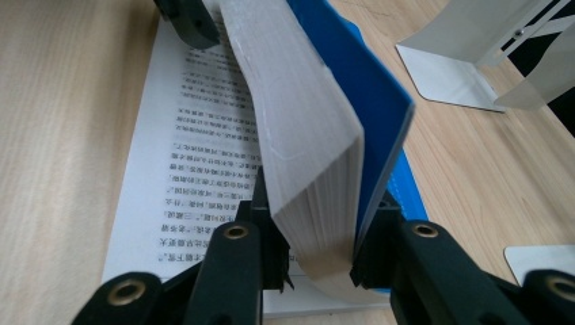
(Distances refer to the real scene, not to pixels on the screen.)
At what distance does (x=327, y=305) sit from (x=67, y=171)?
152 millimetres

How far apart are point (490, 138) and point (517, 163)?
1.40 inches

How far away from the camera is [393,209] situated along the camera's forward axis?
0.250ft

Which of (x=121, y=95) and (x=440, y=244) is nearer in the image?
(x=440, y=244)

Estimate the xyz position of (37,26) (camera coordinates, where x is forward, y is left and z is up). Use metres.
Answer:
(0.190, 0.162, 0.088)

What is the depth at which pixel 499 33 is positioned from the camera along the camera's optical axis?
0.35m

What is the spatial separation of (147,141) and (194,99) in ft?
0.15

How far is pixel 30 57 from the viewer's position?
177 mm

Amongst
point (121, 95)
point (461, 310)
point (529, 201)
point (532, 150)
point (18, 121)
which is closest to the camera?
point (461, 310)

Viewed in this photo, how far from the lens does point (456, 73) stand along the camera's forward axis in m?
0.36

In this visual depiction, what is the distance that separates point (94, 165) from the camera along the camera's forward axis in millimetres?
156

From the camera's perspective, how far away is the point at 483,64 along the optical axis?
0.39 meters

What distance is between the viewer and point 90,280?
0.423ft

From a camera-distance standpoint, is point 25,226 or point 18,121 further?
point 18,121

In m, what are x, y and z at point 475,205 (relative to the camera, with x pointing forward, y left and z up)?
(0.243, -0.156, -0.036)

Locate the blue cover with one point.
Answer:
(364, 95)

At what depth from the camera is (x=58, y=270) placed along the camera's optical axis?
0.13 meters

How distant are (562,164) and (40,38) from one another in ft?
1.62
